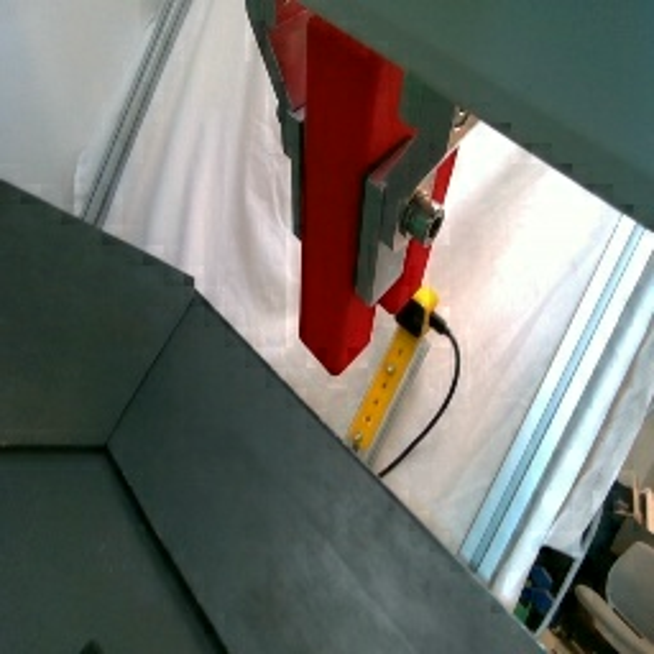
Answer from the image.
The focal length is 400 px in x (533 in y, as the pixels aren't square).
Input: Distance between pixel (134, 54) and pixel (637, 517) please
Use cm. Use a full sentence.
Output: A string stretched from pixel (134, 54) to pixel (637, 517) would measure 431.1 centimetres.
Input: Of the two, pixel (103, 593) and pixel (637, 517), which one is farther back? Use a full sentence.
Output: Out of pixel (103, 593) and pixel (637, 517), the one further from the camera is pixel (637, 517).
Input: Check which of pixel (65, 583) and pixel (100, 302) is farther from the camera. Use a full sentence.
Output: Comparing how far pixel (65, 583) and pixel (100, 302) are from the camera, the farther is pixel (100, 302).
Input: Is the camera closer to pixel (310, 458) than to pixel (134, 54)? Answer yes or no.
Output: Yes
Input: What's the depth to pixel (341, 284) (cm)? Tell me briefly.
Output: The depth at pixel (341, 284) is 13.1 centimetres.
